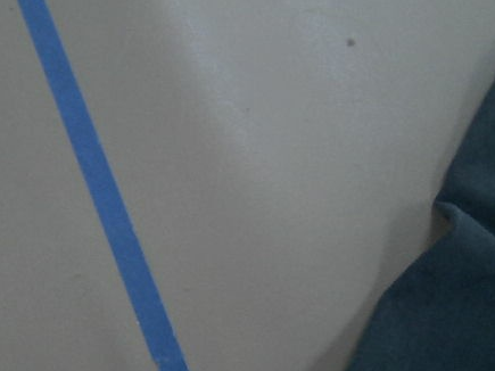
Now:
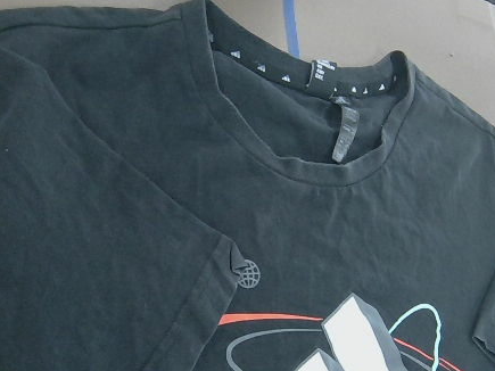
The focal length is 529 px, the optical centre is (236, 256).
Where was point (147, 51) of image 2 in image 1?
out of view
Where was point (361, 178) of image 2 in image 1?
out of view
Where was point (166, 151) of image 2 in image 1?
out of view
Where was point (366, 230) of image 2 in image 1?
out of view
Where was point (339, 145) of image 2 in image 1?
out of view
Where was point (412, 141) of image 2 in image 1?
out of view
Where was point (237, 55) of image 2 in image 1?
out of view
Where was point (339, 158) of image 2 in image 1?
out of view
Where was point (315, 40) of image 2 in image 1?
out of view
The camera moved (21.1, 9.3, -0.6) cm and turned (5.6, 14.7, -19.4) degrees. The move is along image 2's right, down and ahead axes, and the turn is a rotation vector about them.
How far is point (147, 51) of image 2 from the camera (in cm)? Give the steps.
Match in image 1: out of view, so can't triangulate
Depth ≈ 31.8 cm
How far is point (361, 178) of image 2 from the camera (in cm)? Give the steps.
Match in image 1: out of view, so can't triangulate
Depth ≈ 38.5 cm
